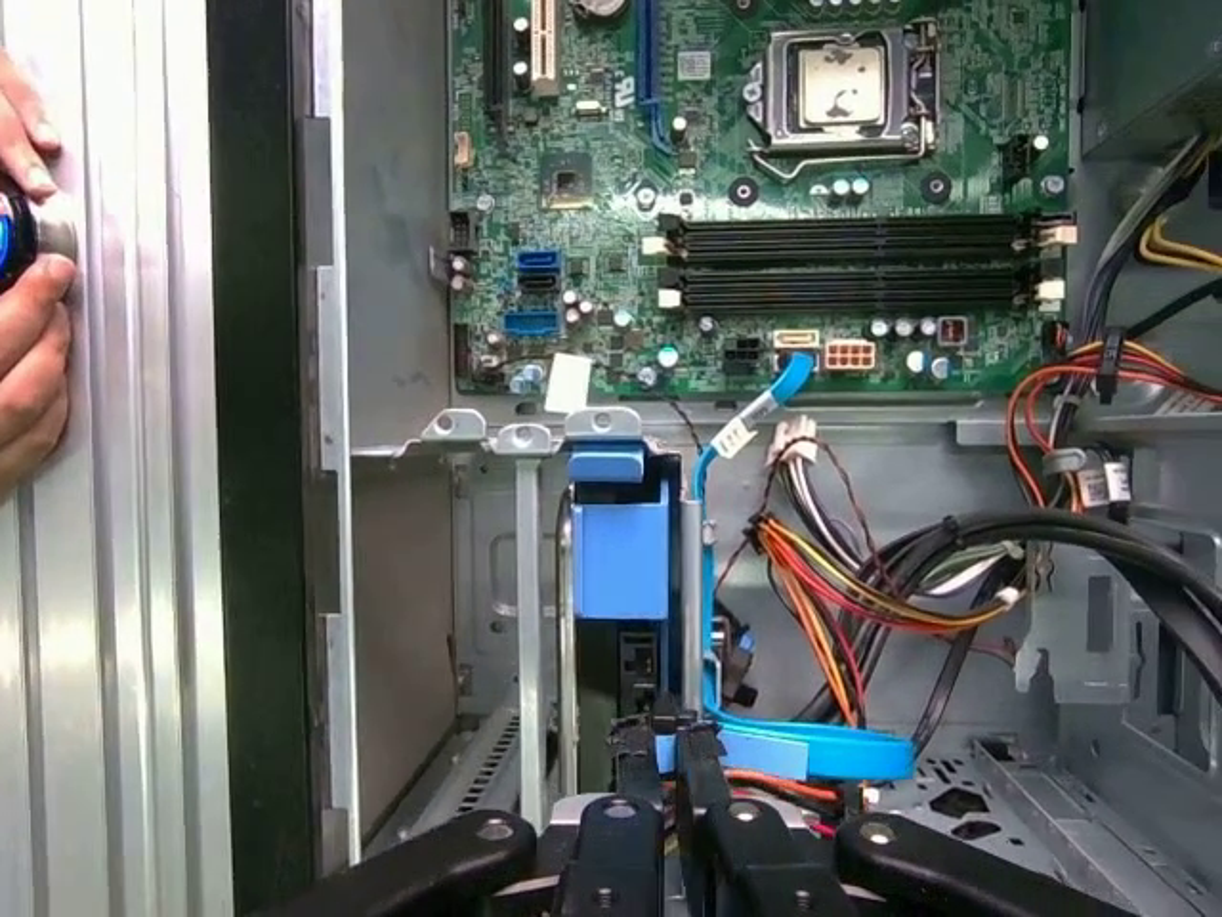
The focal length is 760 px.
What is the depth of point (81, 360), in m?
0.35
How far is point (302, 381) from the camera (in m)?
0.16
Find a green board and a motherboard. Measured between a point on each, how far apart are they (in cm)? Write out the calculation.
Green board: at (1003, 48), depth ~ 29.6 cm
Motherboard: at (707, 191), depth ~ 30.7 cm
Difference across the image ~ 12.8 cm
Depth difference = 30.7 - 29.6 = 1.1 cm
Distance = sqrt(difference across the image**2 + depth difference**2) = sqrt(12.8**2 + 1.1**2) = 12.8 cm
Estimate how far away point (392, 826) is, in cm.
22.9
